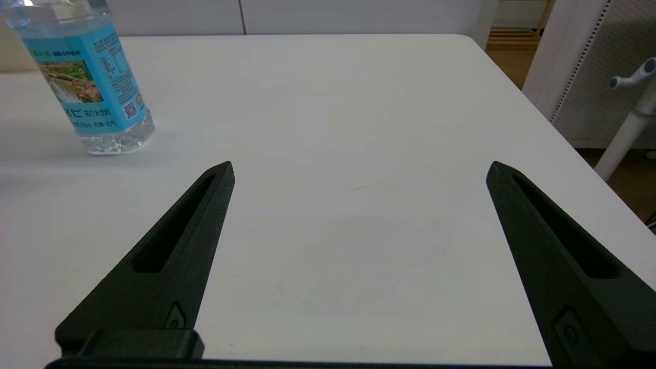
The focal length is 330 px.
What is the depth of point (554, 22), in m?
1.09
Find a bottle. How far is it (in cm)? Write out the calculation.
Location: (91, 87)
Edges: (50, 88), (121, 43)
Size in pixels = √((121 - 50)² + (88 - 43)²) = 84 px
Real size ≈ 7.4 cm
Distance from the camera = focal length · real size / size in pixels = 330 · 7.4 / 84 = 29.1 cm
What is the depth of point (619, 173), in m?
1.41
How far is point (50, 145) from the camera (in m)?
0.37
